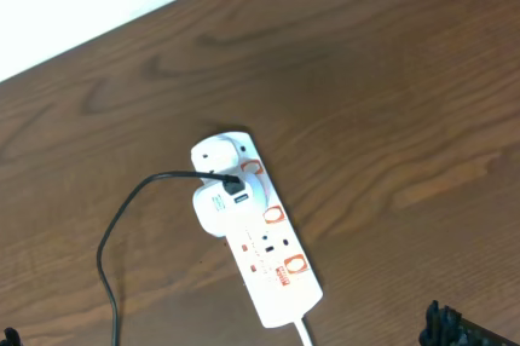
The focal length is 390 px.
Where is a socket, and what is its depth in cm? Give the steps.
Position in the image: (249, 221)
Edges: (206, 138), (292, 321)
Apparent span = sqrt((292 - 206)^2 + (321 - 138)^2) = 202 px
Real span: about 20.7 cm
Distance from the camera = focal length * real span / apparent span = 390 * 20.7 / 202 = 40.0 cm
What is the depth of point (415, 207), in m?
0.401
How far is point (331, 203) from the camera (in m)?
0.417
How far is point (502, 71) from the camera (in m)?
0.416
